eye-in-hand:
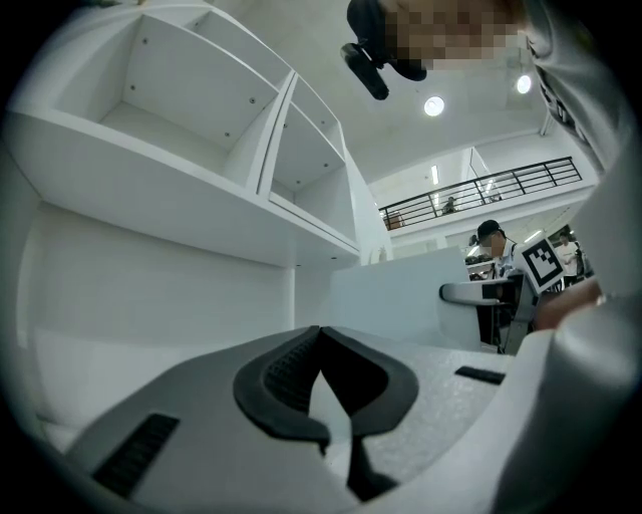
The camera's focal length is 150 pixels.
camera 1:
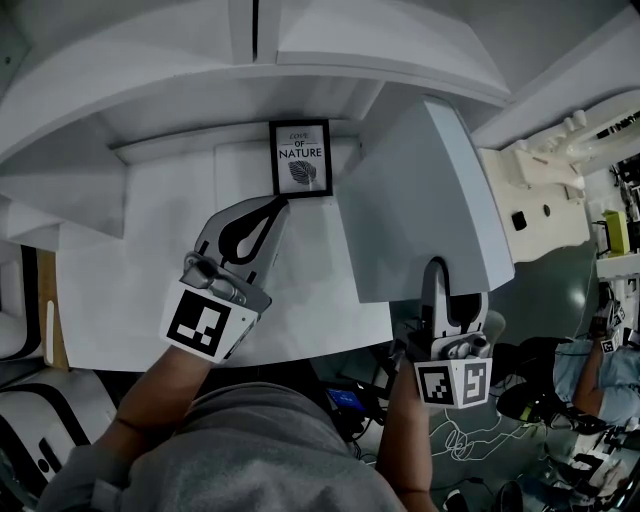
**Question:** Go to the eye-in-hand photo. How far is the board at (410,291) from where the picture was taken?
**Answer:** 223 millimeters

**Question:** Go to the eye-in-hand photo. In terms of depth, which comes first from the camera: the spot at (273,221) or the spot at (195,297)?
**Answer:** the spot at (273,221)

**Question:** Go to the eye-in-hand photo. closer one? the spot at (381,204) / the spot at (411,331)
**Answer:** the spot at (411,331)

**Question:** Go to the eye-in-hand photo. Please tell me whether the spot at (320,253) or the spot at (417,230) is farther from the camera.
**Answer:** the spot at (417,230)

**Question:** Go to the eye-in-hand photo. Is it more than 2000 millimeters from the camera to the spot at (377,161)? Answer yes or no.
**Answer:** yes

